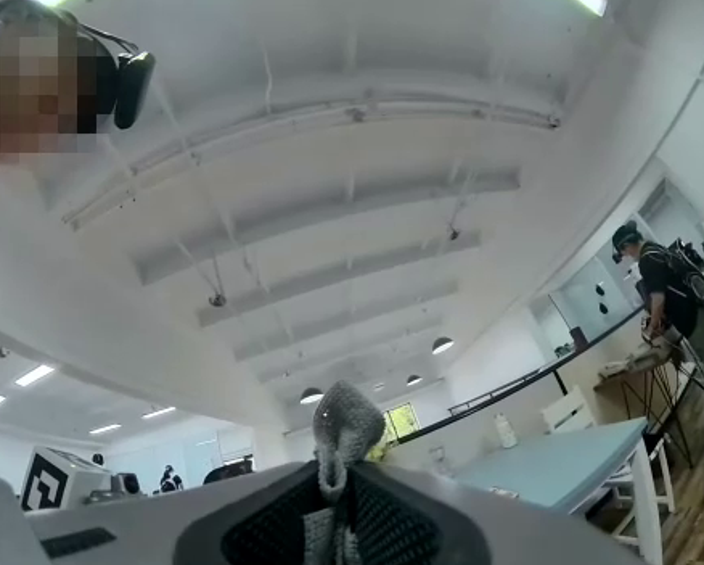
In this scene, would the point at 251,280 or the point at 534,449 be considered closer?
the point at 534,449

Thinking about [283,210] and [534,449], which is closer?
[534,449]

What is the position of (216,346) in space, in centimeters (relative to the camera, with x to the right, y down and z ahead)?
(-252.8, 111.3, 400.3)

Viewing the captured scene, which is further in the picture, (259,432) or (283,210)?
(259,432)

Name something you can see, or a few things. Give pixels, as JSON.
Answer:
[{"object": "cloth", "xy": [343, 430]}]

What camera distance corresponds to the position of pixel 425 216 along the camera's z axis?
375.2cm

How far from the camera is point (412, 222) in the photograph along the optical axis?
379.4cm

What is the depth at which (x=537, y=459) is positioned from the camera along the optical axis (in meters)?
0.629

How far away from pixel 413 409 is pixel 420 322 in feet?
8.892

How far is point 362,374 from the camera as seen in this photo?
6.573 metres

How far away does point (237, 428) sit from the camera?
433.2 cm

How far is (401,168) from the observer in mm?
2948

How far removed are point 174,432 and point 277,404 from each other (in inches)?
105.96

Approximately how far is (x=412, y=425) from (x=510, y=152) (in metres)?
6.867

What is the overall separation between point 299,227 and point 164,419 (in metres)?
5.028

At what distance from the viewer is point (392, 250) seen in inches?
164.90

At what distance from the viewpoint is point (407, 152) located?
9.140 feet

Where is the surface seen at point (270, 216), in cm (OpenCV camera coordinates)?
(-94.5, -80.1, 281.8)
